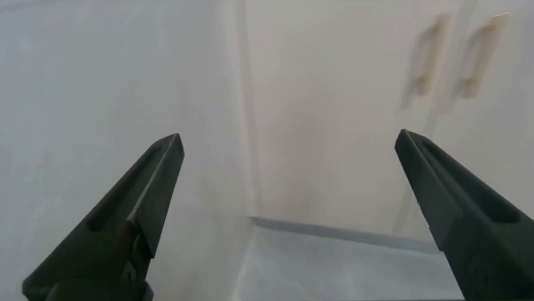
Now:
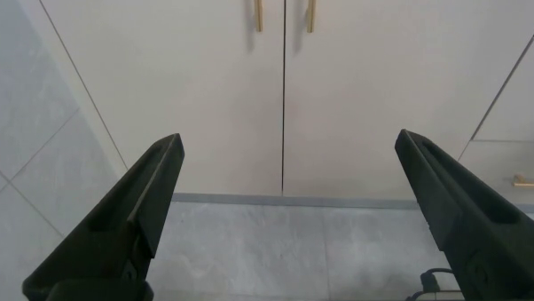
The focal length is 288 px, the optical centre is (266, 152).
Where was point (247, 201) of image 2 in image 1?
[350, 237]
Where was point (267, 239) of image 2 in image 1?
[374, 274]
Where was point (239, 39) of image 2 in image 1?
[397, 98]
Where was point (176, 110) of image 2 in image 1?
[322, 151]
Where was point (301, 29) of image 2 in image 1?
[453, 93]
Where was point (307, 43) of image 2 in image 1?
[455, 105]
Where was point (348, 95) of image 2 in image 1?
[482, 148]
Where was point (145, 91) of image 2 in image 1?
[301, 134]
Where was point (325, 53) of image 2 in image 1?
[469, 113]
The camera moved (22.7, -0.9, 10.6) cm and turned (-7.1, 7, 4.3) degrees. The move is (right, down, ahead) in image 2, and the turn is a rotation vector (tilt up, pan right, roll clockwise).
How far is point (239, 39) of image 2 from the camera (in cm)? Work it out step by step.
In image 1: (397, 98)
Lens distortion: small
Without the rotation = (397, 98) rotated by (7.1, -7, -4.3) degrees = (354, 55)
Parallax in x = 354 - 239 = 115 px
Pixels from centre = 354 - 266 = 88 px
Depth = (focal length * move right - pixels from centre * move ahead) / parallax = (288 * 22.7 - 88 * 10.6) / 115 = (6537.6 - 932.8) / 115 = 5604.8 / 115 = 48.7 cm
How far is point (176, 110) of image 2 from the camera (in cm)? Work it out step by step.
In image 1: (322, 151)
Lens distortion: small
Without the rotation = (322, 151) rotated by (7.1, -7, -4.3) degrees = (285, 113)
Parallax in x = 285 - 176 = 109 px
Pixels from centre = 285 - 266 = 19 px
Depth = (focal length * move right - pixels from centre * move ahead) / parallax = (288 * 22.7 - 19 * 10.6) / 109 = (6537.6 - 201.4) / 109 = 6336.2 / 109 = 58.1 cm
